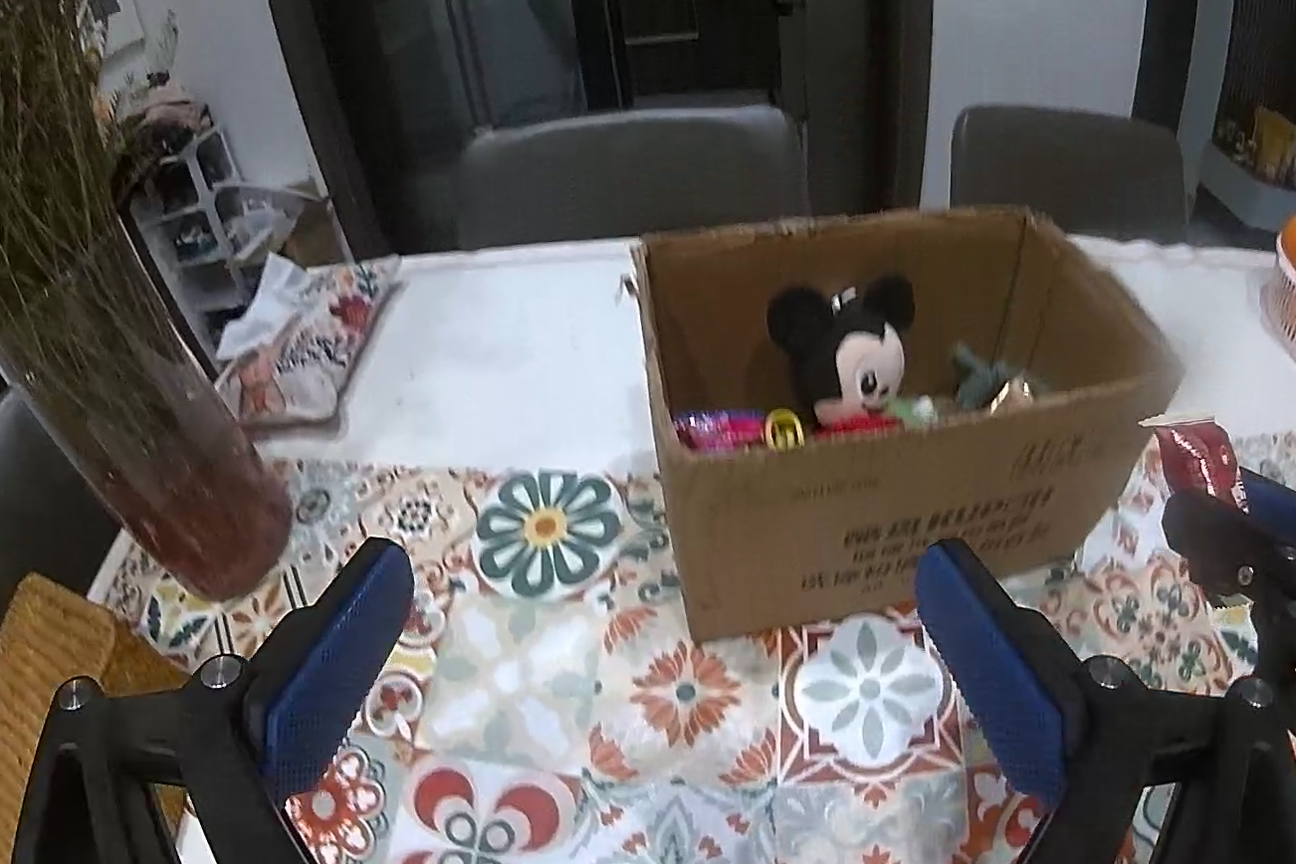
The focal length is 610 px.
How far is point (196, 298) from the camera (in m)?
1.51
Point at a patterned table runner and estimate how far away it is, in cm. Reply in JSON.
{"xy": [572, 690], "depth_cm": 28.5}
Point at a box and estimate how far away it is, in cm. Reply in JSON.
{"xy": [891, 521], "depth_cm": 23.0}
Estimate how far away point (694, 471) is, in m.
0.20
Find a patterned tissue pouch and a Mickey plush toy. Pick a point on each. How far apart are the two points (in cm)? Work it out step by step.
Patterned tissue pouch: at (304, 341), depth ≈ 45.6 cm
Mickey plush toy: at (846, 351), depth ≈ 30.2 cm
Offset across the image ≈ 39.8 cm
Depth offset = 45.6 - 30.2 = 15.4 cm
Total distance = sqrt(offset across the image^2 + depth offset^2) = sqrt(39.8^2 + 15.4^2) = 42.7 cm
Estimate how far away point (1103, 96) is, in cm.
112.3
